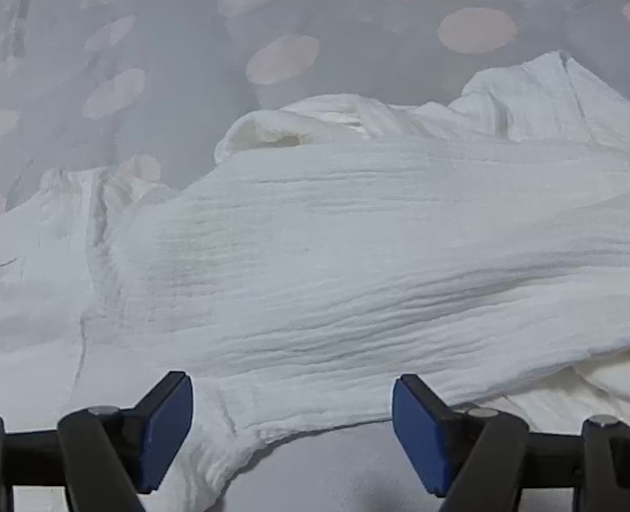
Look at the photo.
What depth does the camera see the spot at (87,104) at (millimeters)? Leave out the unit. 497
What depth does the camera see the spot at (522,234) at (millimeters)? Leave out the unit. 265
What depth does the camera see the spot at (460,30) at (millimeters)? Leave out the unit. 439
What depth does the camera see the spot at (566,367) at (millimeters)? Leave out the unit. 243
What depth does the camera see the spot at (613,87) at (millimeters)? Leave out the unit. 362
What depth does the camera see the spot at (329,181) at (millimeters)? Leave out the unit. 316
